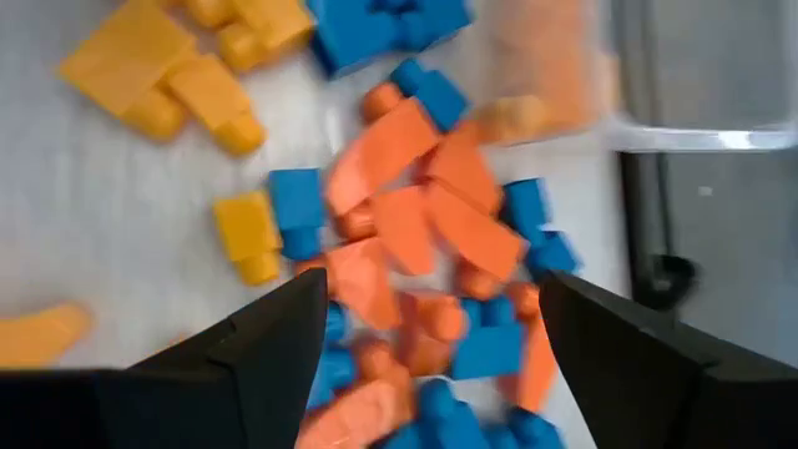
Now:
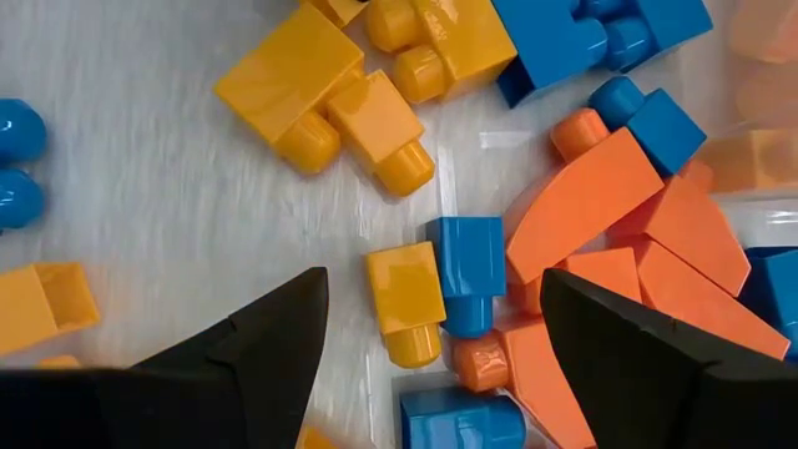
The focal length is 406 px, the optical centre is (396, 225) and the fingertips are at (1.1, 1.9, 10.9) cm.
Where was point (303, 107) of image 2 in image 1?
[144, 86]
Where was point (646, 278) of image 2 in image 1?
[429, 208]
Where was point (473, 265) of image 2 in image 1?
[300, 205]
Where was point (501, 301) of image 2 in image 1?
[326, 231]
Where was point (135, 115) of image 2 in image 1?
out of view
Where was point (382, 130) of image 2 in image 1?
[215, 104]
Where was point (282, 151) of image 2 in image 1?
[130, 123]
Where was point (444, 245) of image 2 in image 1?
[277, 191]
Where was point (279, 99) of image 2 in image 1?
[122, 77]
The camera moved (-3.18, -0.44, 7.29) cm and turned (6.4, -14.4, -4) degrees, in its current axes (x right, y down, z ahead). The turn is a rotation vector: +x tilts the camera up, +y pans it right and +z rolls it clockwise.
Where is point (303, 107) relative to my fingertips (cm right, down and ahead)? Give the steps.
In image 1: (144, 86)
Lens distortion: small, but the parallax is too slight for a reliable depth
Depth ≈ 18.7 cm
Right of the camera = (x − centre x) × depth / focal length = (303 − 396) × 18.7 / 406 = -4.3 cm
Down from the camera = (y − centre y) × depth / focal length = (107 − 225) × 18.7 / 406 = -5.4 cm
From the fingertips = (right, down, depth) − fingertips = (-4.3, -5.4, 18.7) − (1.1, 1.9, 10.9) = (-5.4, -7.3, 7.8) cm
Between the fingers? no
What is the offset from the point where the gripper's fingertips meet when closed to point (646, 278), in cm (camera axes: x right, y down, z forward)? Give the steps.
In image 1: (429, 208)
Lens distortion: small
Without the rotation = (429, 208) rotated by (-6.4, 14.4, 4) degrees = (536, 260)
Disparity in x = 536 − 646 = -110 px
Pixels from centre = 536 − 396 = 140 px
Depth = (focal length × move right − pixels from centre × move ahead) / disparity = (406 × (-3.18) − 140 × 7.29) / (-110) = (-1291.08 − 1020.6) / (-110) = -2311.68 / (-110) = 21.0 cm
Right of the camera ≈ 13.1 cm
Down from the camera ≈ 2.8 cm
From the fingertips = (right, down, depth) − fingertips = (13.1, 2.8, 21.0) − (1.1, 1.9, 10.9) = (12.0, 0.9, 10.1) cm
Between the fingers? no
